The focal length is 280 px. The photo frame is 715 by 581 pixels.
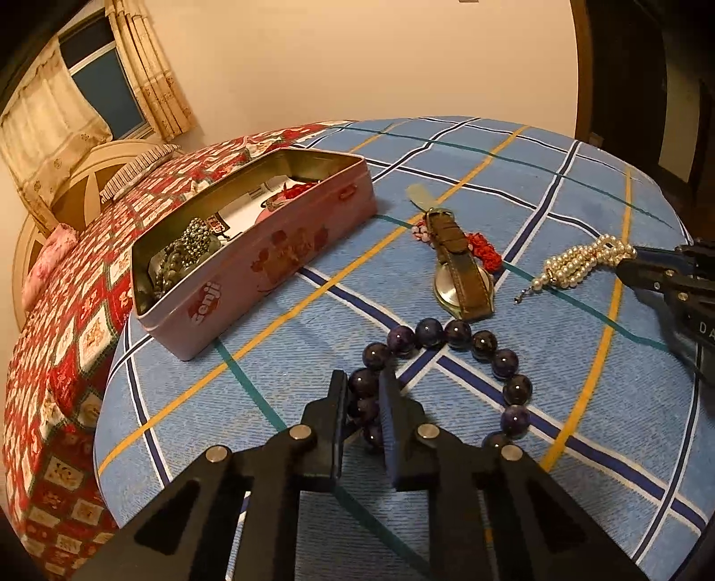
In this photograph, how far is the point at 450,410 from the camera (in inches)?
4.36

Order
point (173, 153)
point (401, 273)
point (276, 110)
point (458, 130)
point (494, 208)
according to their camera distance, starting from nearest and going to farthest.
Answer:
point (401, 273)
point (494, 208)
point (458, 130)
point (173, 153)
point (276, 110)

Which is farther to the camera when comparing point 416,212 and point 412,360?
point 416,212

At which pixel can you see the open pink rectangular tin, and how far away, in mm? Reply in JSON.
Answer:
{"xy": [268, 250], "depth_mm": 166}

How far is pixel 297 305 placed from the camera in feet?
0.556

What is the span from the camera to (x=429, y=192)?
0.220 metres

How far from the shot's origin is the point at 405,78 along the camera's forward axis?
979 mm

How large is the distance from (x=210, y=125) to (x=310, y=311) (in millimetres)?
2499

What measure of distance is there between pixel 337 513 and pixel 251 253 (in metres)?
0.147

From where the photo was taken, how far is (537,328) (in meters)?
0.124

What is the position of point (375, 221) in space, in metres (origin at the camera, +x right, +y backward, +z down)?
(0.012, -0.210, -0.068)

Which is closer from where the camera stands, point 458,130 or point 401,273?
point 401,273

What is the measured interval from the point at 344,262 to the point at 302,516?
0.505 ft

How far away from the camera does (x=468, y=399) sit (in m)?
0.112

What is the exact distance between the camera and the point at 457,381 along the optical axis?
0.389 ft

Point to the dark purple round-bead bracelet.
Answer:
(452,333)

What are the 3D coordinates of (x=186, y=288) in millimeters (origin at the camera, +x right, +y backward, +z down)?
(-101, -136, -11)

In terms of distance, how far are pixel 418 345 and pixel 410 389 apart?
2.4 cm

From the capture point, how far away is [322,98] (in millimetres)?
1333
